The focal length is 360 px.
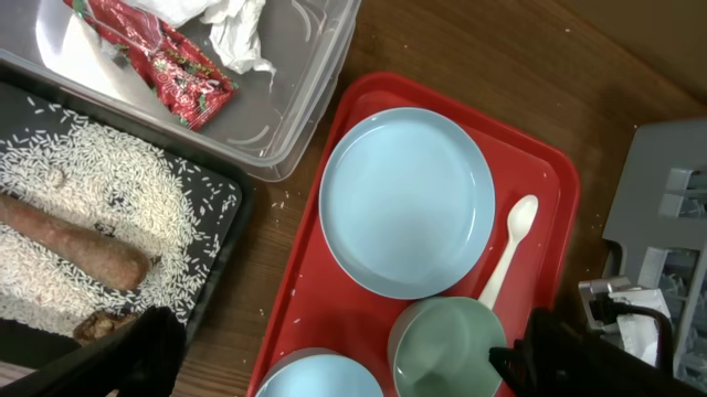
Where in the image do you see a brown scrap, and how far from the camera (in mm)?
(105,323), 283 mm

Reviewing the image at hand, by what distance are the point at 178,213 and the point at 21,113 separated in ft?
0.442

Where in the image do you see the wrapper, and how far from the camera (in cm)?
(167, 60), 28.5 cm

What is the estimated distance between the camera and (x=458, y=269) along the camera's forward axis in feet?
1.201

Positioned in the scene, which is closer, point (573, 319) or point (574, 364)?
point (574, 364)

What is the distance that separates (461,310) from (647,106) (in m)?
0.378

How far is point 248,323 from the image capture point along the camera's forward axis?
32.2cm

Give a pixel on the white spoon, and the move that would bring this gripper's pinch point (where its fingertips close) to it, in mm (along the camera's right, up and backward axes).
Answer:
(508, 248), offset (169, -20, -295)

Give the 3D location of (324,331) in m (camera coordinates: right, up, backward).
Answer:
(-0.029, -0.125, -0.340)

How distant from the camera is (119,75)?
0.287m

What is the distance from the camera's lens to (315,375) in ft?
1.049

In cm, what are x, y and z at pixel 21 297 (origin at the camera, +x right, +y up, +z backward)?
(-25.5, -7.5, -27.1)

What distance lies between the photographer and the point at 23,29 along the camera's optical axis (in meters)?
0.271

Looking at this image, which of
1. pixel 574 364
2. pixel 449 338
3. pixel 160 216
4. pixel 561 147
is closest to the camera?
pixel 574 364

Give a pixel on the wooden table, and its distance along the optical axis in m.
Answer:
(277,199), 0.329 m

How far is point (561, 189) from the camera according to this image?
1.372 feet

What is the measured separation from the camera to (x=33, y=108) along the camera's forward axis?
10.77 inches

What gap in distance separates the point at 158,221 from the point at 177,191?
0.095 ft

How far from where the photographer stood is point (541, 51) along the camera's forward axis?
0.415 meters

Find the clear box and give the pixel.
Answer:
[299, 122]

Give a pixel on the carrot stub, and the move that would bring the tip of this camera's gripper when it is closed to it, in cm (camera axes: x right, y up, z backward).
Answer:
(66, 248), offset (-21.0, -0.3, -16.5)

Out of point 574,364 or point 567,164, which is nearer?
point 574,364

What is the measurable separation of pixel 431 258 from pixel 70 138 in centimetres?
33.4
